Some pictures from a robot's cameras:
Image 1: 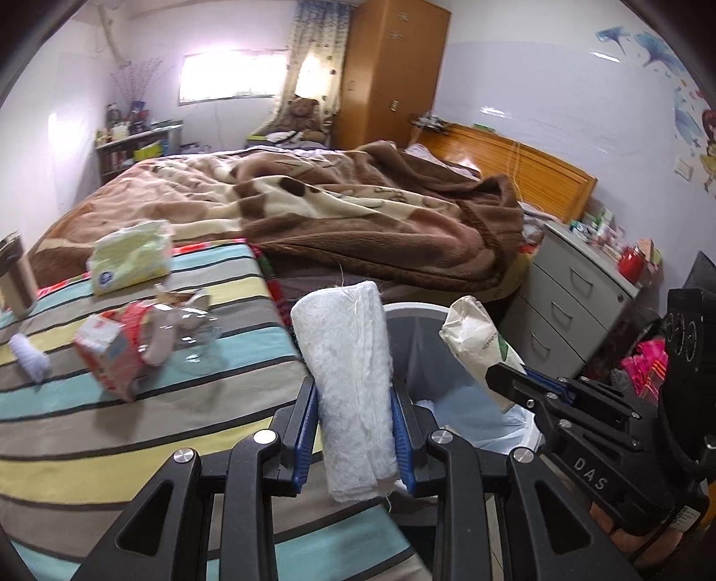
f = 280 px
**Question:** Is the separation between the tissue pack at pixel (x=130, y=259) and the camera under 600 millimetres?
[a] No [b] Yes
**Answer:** [b] Yes

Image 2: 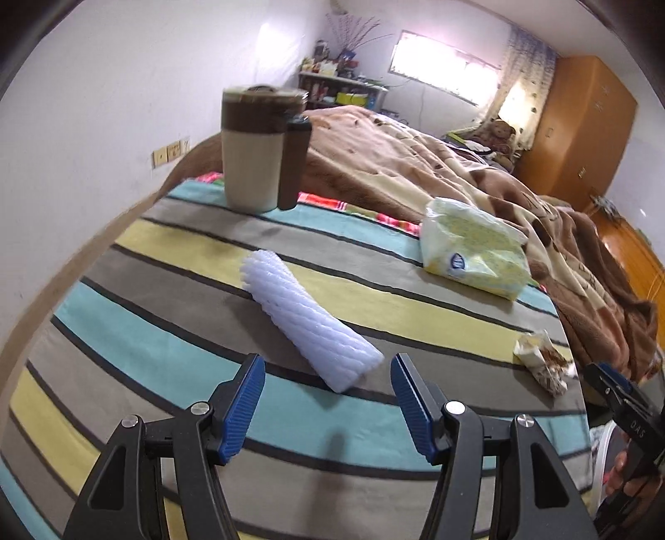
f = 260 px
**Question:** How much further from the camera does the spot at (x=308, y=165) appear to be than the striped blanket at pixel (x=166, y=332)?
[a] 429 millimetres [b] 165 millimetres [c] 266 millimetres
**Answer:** [c] 266 millimetres

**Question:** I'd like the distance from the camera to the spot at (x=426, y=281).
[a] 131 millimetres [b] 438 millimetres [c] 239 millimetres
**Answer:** [c] 239 millimetres

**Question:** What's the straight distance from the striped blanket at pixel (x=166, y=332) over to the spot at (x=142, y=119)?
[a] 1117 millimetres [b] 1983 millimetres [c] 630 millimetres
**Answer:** [a] 1117 millimetres

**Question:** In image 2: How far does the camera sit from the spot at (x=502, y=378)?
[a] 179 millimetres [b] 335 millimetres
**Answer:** [a] 179 millimetres

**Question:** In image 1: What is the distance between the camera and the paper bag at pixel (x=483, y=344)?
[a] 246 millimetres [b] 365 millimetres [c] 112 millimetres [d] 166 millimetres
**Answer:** [d] 166 millimetres

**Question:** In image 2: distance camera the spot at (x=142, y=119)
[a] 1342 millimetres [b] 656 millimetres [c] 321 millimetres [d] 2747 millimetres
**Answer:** [b] 656 millimetres

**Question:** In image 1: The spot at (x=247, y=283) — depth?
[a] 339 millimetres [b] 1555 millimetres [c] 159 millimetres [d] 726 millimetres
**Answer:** [a] 339 millimetres

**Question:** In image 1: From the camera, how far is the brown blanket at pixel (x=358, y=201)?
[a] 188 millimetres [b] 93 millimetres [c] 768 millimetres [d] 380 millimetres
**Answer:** [c] 768 millimetres

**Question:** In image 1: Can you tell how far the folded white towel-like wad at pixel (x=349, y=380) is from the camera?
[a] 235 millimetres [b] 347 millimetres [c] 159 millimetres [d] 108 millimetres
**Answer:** [d] 108 millimetres

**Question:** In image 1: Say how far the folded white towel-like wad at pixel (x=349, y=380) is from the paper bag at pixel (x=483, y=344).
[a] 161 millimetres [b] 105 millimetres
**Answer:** [b] 105 millimetres

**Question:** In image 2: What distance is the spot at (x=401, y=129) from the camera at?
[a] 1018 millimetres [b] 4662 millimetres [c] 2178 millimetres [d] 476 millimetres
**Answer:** [a] 1018 millimetres

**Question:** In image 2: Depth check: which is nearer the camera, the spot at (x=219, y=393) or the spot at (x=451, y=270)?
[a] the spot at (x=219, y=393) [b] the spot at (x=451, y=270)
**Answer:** [a] the spot at (x=219, y=393)

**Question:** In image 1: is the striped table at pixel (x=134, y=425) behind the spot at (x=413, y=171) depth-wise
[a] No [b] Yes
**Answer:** [a] No

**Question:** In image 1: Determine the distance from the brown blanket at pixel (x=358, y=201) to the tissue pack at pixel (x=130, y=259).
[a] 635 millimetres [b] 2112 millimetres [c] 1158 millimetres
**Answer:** [a] 635 millimetres

